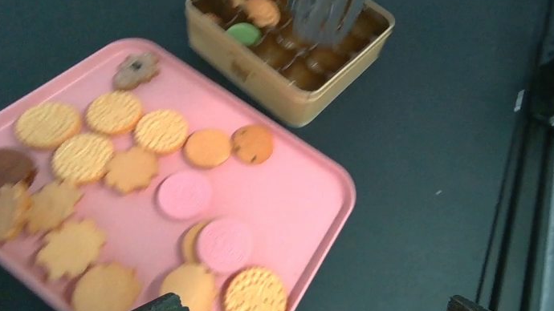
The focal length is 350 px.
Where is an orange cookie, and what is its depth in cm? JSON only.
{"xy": [253, 137], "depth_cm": 34.7}
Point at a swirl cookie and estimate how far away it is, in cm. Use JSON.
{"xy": [50, 123], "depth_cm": 30.7}
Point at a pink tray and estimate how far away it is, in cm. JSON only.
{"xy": [289, 195], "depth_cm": 32.9}
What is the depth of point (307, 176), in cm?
34.3
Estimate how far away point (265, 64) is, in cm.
34.3
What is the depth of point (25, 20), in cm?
37.6
